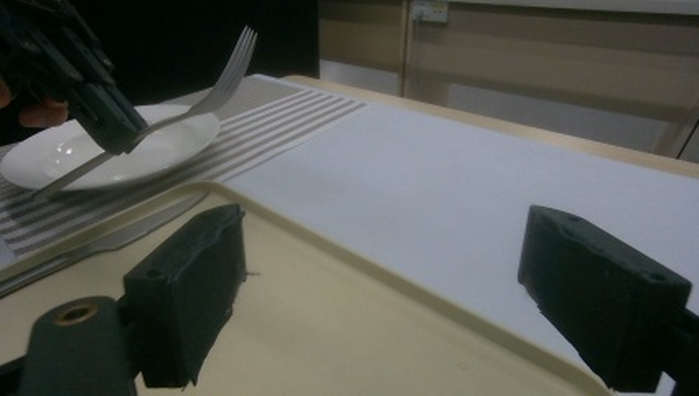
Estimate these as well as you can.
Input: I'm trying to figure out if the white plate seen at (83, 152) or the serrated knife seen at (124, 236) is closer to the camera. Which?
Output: The serrated knife.
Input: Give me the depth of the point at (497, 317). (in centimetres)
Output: Around 23.4 cm.
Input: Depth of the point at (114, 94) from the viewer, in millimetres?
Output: Around 228 mm.
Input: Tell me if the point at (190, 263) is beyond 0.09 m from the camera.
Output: No.
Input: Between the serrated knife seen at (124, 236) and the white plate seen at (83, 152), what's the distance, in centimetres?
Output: Around 18.8 cm.
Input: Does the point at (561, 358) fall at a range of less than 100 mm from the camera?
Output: No.
